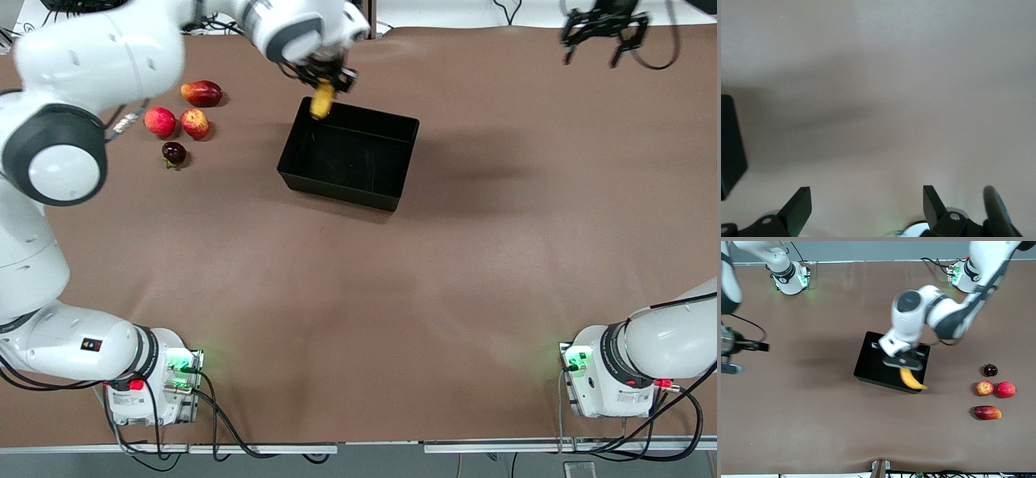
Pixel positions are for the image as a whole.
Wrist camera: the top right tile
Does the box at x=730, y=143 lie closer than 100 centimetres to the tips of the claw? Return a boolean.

true

